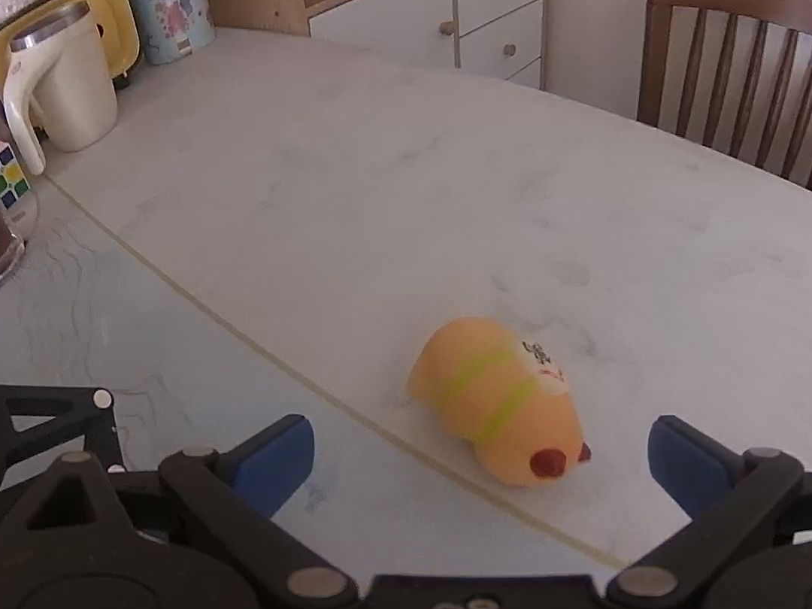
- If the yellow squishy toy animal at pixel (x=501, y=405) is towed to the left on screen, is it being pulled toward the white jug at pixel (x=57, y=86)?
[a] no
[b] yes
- [b] yes
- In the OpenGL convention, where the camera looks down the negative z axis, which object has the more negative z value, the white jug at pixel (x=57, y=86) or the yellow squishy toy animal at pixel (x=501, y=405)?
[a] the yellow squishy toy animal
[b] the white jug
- [b] the white jug
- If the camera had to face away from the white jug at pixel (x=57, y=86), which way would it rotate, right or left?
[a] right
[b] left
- [a] right
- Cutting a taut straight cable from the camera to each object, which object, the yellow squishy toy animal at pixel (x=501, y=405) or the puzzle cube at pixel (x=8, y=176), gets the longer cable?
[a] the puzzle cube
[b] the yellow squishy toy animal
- [a] the puzzle cube
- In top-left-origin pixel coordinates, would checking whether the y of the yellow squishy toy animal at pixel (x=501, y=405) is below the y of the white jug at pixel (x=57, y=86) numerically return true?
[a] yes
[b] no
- [b] no
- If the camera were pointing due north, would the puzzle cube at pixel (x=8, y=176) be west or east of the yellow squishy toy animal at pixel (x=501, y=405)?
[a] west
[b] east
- [a] west
